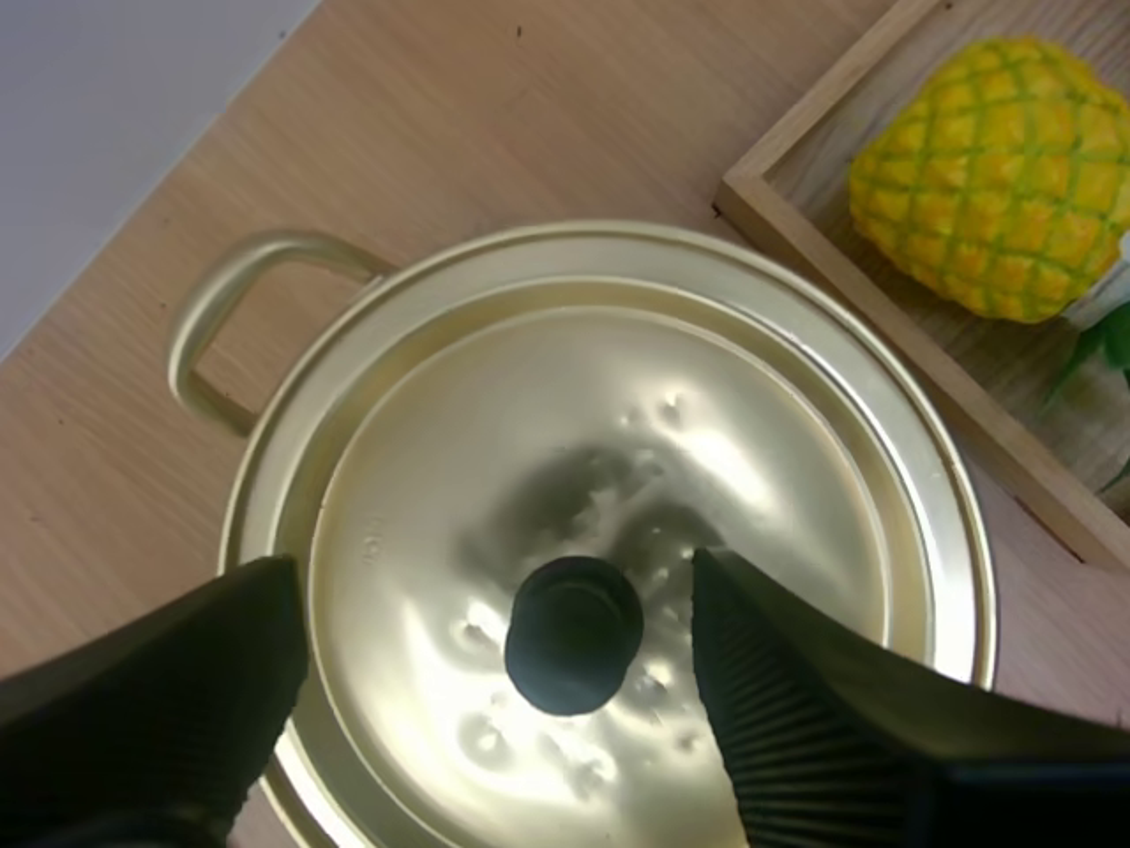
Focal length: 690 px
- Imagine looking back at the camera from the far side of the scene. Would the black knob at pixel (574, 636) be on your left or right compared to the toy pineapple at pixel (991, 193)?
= right
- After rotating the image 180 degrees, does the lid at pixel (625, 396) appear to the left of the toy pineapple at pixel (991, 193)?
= no
